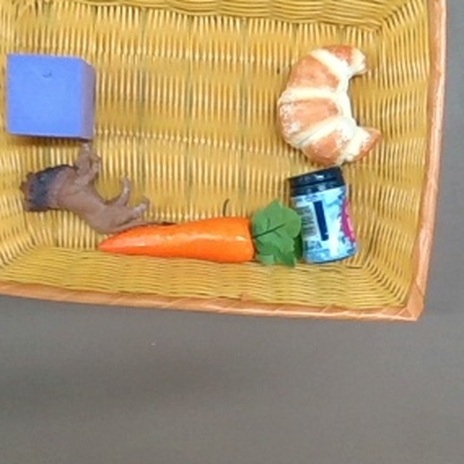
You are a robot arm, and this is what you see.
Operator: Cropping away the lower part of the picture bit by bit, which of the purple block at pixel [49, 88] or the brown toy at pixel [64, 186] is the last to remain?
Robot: the purple block
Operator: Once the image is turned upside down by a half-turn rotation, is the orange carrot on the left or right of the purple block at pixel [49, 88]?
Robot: left
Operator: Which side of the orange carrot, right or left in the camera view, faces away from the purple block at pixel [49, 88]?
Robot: right
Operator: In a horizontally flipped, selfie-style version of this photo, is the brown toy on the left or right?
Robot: right
